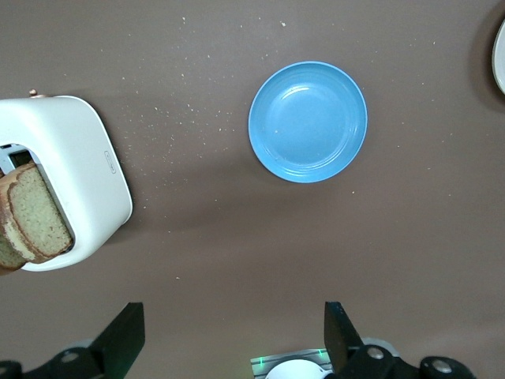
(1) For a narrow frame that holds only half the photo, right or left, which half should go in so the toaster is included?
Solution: Left
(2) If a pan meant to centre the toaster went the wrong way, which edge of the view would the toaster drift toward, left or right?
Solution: Left
